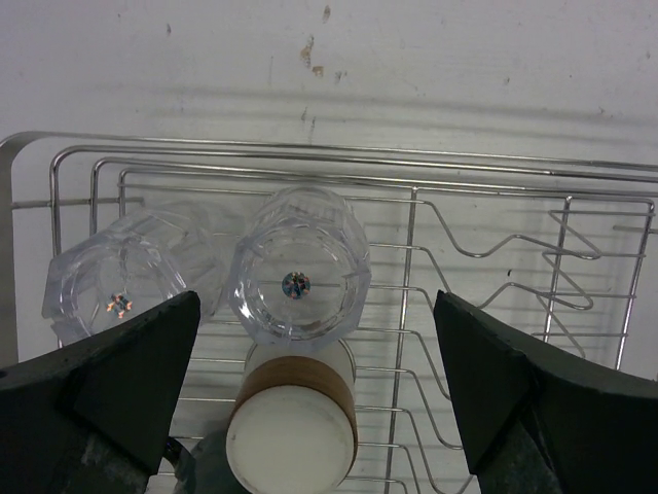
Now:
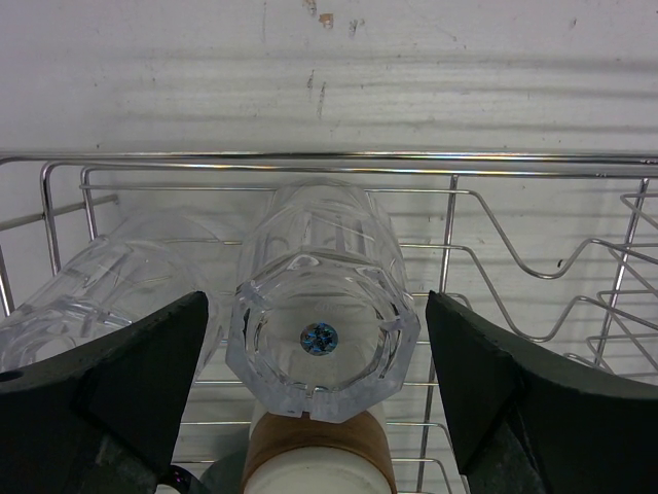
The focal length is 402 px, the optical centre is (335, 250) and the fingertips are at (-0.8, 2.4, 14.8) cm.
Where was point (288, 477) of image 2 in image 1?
[268, 406]
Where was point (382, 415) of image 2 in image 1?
[351, 383]
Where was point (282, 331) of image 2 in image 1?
[268, 278]
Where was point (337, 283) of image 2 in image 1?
[313, 243]
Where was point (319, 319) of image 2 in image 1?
[297, 269]
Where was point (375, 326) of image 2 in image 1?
[339, 277]
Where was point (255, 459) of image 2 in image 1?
[243, 395]
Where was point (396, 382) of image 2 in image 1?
[354, 321]
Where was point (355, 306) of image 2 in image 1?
[325, 260]
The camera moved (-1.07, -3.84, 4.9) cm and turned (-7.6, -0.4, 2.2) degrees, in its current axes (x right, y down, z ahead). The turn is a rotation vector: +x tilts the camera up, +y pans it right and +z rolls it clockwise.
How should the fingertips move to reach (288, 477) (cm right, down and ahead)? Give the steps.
Same point in image 1: (268, 406)
Lens distortion: small
With the camera's turn undone = (268, 406) rotated by (7.6, 0.4, -2.2) degrees = (278, 349)
Parallax in y = 349 - 477 = -128 px
Pixels from centre = 349 - 250 = 99 px
Depth = (focal length * move down - pixels from centre * move ahead) / parallax = (402 * (-3.84) - 99 * 4.9) / (-128) = (-1543.68 - 485.1) / (-128) = -2028.78 / (-128) = 15.8 cm
Right of the camera = (x - centre x) * depth / focal length = (288 - 335) * 15.8 / 402 = -1.8 cm
Down from the camera = (y - centre y) * depth / focal length = (477 - 250) * 15.8 / 402 = 8.9 cm
From the fingertips = (right, down, depth) - fingertips = (-1.8, 8.9, 15.8) - (-0.8, 2.4, 14.8) = (-1.0, 6.5, 1.0) cm
Would the fingertips close on that exact spot? no
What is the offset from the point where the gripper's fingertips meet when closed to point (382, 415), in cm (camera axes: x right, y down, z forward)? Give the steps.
Same point in image 1: (351, 383)
Lens distortion: small
With the camera's turn undone = (351, 383) rotated by (7.6, 0.4, -2.2) degrees = (357, 325)
Parallax in y = 325 - 415 = -90 px
Pixels from centre = 325 - 250 = 75 px
Depth = (focal length * move down - pixels from centre * move ahead) / parallax = (402 * (-3.84) - 75 * 4.9) / (-90) = (-1543.68 - 367.5) / (-90) = -1911.18 / (-90) = 21.2 cm
Right of the camera = (x - centre x) * depth / focal length = (382 - 335) * 21.2 / 402 = 2.5 cm
Down from the camera = (y - centre y) * depth / focal length = (415 - 250) * 21.2 / 402 = 8.7 cm
From the fingertips = (right, down, depth) - fingertips = (2.5, 8.7, 21.2) - (-0.8, 2.4, 14.8) = (3.3, 6.3, 6.4) cm
Would the fingertips close on that exact spot? no
